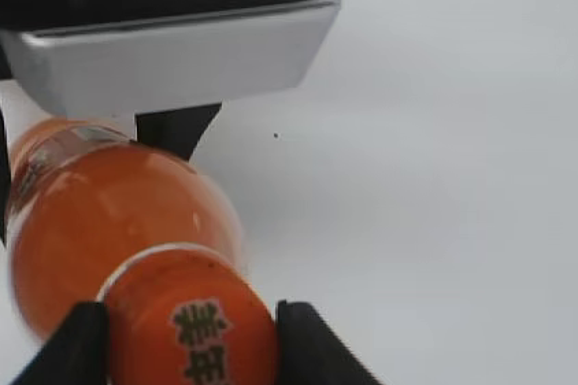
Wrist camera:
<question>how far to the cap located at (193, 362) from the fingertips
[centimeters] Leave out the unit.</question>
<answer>1.3</answer>
